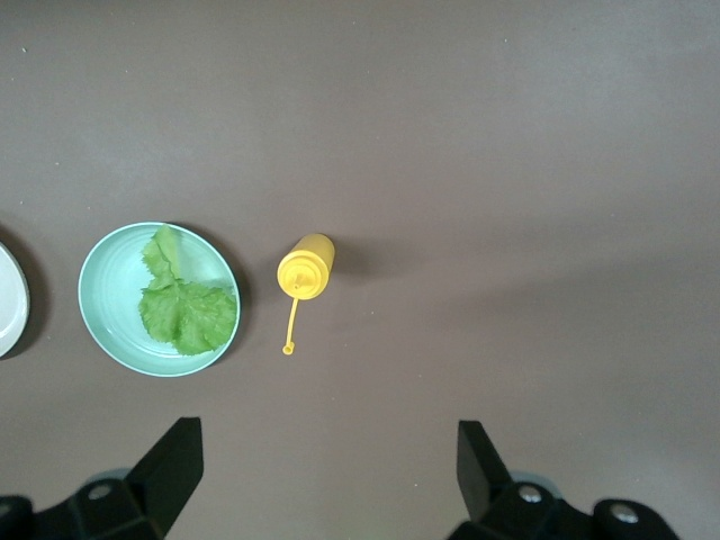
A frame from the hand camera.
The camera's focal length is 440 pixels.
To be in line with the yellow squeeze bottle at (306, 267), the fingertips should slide 3.8 centimetres to the left.
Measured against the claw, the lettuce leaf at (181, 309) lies left.
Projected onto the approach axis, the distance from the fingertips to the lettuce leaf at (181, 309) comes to 38.3 centimetres.
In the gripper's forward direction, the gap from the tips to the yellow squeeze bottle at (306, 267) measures 24.1 centimetres.
